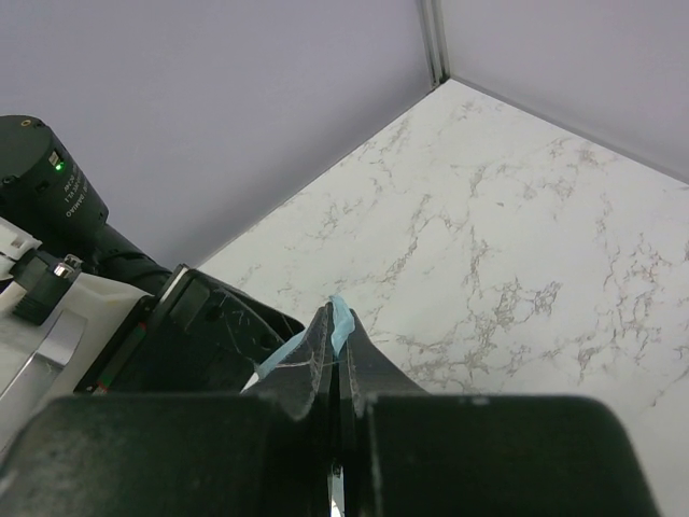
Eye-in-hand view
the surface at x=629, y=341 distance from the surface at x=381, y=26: 24.6 inches.
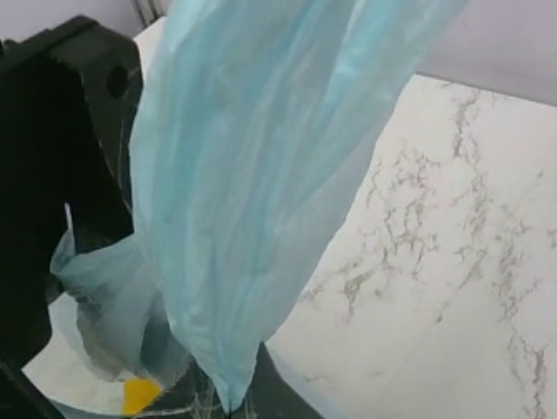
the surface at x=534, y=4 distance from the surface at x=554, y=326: 11.9 inches.
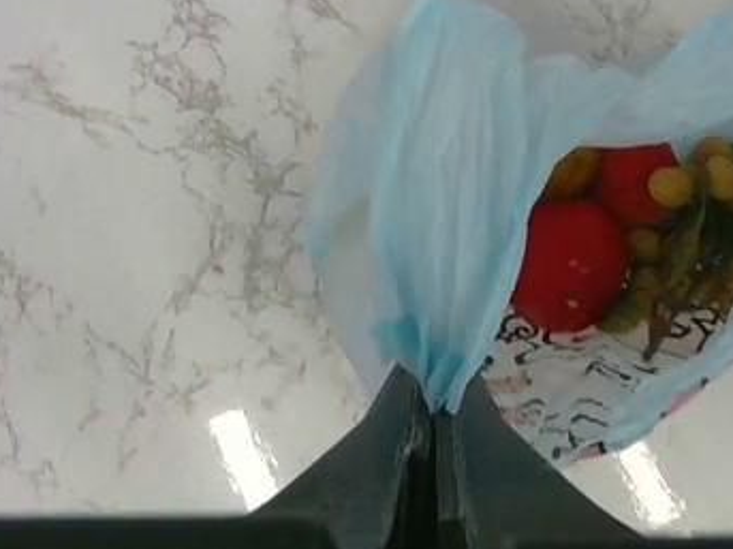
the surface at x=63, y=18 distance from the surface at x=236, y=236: 7.1 inches.
